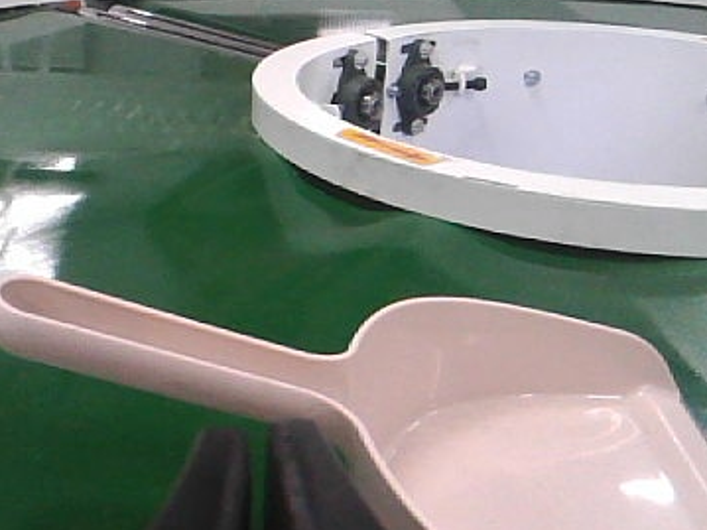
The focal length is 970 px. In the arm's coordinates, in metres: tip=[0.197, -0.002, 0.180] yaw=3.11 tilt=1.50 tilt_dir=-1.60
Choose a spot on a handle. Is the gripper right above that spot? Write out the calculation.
Handle: at (71, 328)
Spot straight below the gripper: below the picture
Offset right in the picture ≈ -0.055 m
Offset up in the picture ≈ 0.174 m
Picture right, in the arm's axes = (cos(yaw), sin(yaw)) = (cos(3.11), sin(3.11)) = (-1.000, 0.032)
Picture up, in the arm's axes = (-sin(yaw), cos(yaw)) = (-0.032, -1.000)
Move = offset right × picture right + offset up × picture up = -0.055 × (-1.000, 0.032) + 0.174 × (-0.032, -1.000) = (0.049, -0.176) m
Goal = tip + move = (0.197, -0.002) + (0.049, -0.176) = (0.246, -0.178) m
Distance to move = √(0.049² + (-0.176)²) = 0.183 m
Lined up (within 0.02 m)? 0.183 ≥ 0.02, so no
